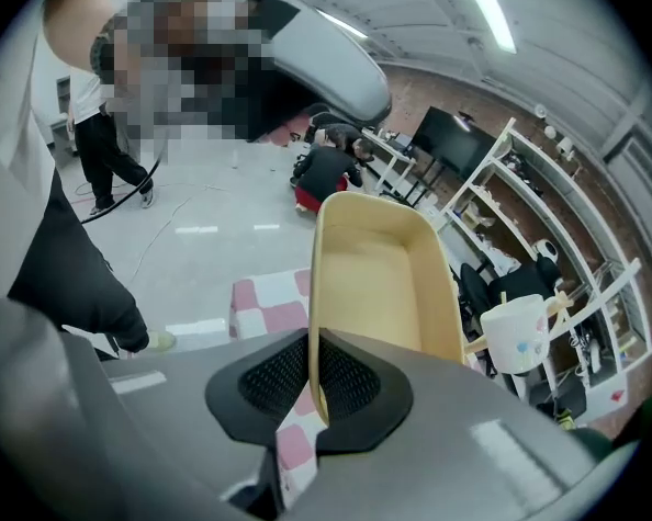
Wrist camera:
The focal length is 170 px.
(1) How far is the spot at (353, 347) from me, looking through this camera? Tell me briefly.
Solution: 0.08m or so.
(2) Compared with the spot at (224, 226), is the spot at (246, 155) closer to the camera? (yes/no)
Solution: No
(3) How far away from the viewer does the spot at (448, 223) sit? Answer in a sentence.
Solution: The depth is 2.21m.
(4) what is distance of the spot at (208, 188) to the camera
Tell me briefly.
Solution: About 1.26m.
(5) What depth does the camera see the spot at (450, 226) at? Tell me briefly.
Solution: Approximately 2.21m.
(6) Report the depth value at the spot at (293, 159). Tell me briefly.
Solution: Roughly 2.32m.
